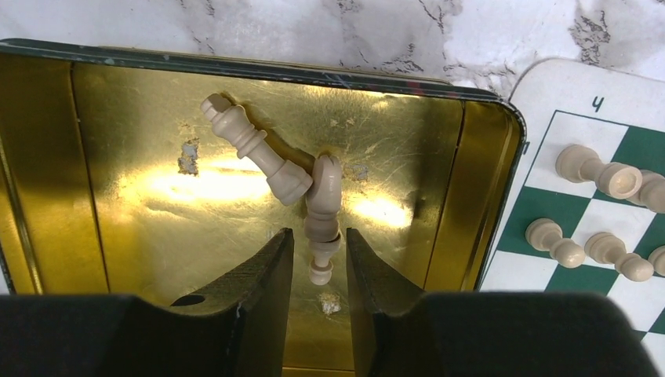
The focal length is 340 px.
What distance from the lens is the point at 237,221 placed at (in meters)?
0.17

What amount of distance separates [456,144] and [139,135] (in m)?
0.14

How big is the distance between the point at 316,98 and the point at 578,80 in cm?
11.6

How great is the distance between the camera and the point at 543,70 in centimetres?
14.7

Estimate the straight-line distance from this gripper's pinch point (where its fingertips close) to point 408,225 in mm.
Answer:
49

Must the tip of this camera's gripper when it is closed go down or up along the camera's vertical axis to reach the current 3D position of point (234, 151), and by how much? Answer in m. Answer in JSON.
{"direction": "up", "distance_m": 0.037}

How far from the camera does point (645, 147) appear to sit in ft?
0.53

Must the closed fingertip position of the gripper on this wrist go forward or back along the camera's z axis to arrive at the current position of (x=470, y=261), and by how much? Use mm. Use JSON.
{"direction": "back", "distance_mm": 23}

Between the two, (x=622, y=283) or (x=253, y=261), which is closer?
(x=253, y=261)

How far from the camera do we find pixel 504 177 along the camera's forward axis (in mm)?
111

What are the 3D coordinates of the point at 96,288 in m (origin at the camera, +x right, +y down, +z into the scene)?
(-0.121, 0.049, 0.171)

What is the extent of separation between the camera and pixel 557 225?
16.7 cm

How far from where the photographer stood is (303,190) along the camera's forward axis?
145 mm

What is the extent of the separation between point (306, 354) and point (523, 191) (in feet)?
0.49

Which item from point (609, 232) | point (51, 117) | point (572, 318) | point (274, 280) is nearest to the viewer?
point (572, 318)

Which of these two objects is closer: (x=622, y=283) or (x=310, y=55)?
(x=310, y=55)

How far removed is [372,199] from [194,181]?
3.37 inches

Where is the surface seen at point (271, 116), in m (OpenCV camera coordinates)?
(-0.028, -0.034, 0.150)

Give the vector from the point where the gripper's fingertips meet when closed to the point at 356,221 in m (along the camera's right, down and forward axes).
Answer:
(0.018, -0.005, 0.021)

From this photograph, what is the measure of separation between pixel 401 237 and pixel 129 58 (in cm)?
13.5

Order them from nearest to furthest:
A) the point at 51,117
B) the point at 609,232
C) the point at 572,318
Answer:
the point at 572,318
the point at 51,117
the point at 609,232

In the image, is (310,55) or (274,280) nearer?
(274,280)

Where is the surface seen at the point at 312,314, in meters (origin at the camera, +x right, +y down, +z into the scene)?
(-0.013, 0.069, 0.191)

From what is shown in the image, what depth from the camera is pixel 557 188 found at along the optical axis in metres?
0.17

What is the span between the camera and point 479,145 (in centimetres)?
13.3

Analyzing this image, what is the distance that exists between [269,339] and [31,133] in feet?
0.38

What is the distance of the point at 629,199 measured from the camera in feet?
0.54
